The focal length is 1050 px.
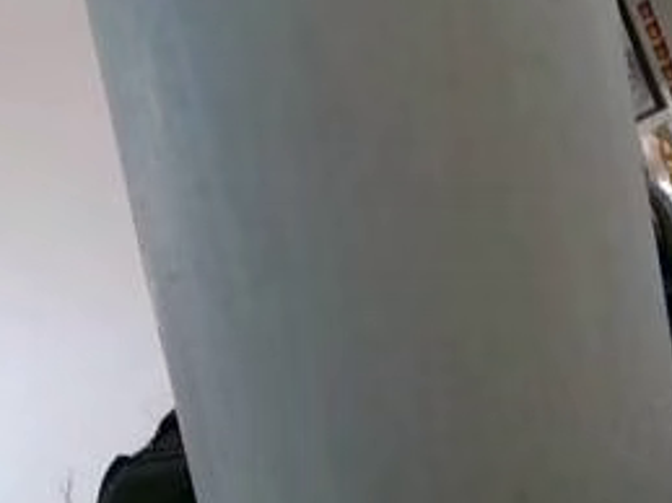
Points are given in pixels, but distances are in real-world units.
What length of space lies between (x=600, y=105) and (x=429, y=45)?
0.43 inches

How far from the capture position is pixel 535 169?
5.9cm

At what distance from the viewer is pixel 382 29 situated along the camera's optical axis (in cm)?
5.6

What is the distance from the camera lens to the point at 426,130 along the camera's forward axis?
0.188ft

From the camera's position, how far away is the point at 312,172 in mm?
57

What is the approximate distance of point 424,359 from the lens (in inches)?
2.35

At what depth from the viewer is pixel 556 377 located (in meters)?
0.061

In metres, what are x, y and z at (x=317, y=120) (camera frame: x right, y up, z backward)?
(-0.001, 0.007, -0.056)

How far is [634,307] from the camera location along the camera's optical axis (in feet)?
0.207

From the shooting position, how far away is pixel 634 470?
6.4cm

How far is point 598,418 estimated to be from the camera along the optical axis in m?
0.063

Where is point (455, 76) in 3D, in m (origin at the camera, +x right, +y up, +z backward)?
(0.006, 0.009, -0.057)

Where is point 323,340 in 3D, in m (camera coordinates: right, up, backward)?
(-0.001, -0.005, -0.060)

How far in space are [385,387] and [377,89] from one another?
0.017 metres
